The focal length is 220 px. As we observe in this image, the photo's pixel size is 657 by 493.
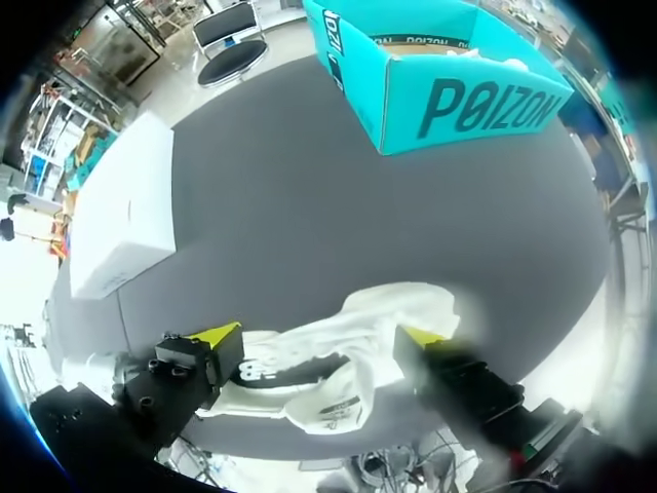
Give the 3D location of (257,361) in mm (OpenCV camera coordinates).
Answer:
(-72, 125, 212)

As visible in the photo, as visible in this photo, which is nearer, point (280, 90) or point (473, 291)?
point (473, 291)

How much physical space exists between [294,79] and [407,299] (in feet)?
1.334

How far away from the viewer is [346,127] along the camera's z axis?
10.96 inches

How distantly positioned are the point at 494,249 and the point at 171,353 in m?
0.328

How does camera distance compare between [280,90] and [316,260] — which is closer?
[316,260]

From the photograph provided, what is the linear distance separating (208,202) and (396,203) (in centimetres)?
27.2

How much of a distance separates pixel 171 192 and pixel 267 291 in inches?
10.53

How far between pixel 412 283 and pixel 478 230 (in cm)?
12.6

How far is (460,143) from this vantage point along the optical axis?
247 millimetres

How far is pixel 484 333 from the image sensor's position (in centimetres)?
20.8

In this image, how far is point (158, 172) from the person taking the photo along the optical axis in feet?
0.956

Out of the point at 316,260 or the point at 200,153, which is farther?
the point at 200,153

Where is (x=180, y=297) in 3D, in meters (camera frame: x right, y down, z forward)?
(-0.227, 0.077, 0.288)

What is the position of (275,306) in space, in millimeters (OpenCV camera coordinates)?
(-58, 71, 260)

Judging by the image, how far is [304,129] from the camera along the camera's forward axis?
0.289 m

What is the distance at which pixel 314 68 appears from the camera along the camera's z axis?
310 millimetres

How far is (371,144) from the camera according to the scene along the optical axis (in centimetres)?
26.9

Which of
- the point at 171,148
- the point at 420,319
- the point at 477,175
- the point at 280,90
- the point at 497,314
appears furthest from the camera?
the point at 171,148

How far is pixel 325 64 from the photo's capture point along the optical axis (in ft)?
0.934

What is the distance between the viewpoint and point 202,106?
34.8 cm

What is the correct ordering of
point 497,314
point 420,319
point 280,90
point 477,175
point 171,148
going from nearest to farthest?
point 420,319, point 497,314, point 477,175, point 280,90, point 171,148

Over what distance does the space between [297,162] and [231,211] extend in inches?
4.55
